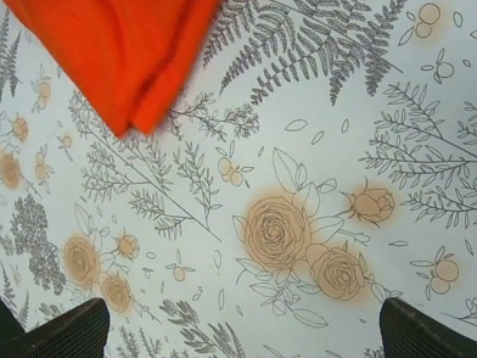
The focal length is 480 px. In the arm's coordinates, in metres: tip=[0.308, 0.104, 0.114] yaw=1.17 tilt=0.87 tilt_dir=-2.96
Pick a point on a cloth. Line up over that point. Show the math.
Cloth: at (121, 17)
Where the gripper would land: (360, 256)
Offset right in the image ≈ -0.137 m
Offset up in the image ≈ 0.126 m
Image right, in the arm's axes = (cos(yaw), sin(yaw)) = (cos(1.17), sin(1.17)) = (0.390, 0.921)
Image up, in the arm's axes = (-sin(yaw), cos(yaw)) = (-0.921, 0.390)
Move = offset right × image right + offset up × image up = -0.137 × (0.390, 0.921) + 0.126 × (-0.921, 0.390) = (-0.169, -0.077) m
Goal = tip + move = (0.308, 0.104) + (-0.169, -0.077) = (0.139, 0.027) m
Length of the move = √((-0.169)² + (-0.077)²) = 0.186 m
Lined up already (within 0.02 m)? 0.186 ≥ 0.02, so no
